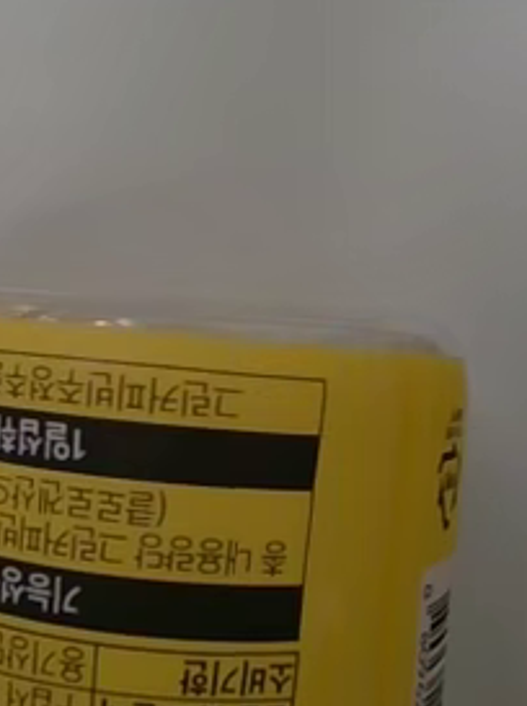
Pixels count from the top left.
The distance between the lens and the surface at (205, 603) is 3.4 inches.
Seen from the camera, the surface at (311, 314) lies at a depth of 6.1 inches.
The camera sees the surface at (197, 37) at a depth of 5.9 inches.
Depth comparison of the surface at (130, 151) and the surface at (437, 443): the farther is the surface at (130, 151).
